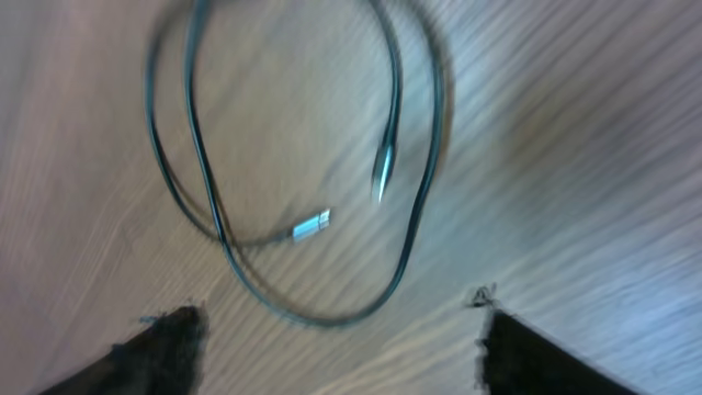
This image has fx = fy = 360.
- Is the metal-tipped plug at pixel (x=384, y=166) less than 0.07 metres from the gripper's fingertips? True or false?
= false
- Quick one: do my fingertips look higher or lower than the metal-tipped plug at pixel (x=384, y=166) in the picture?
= lower
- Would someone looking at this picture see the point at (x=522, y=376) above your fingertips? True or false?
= false
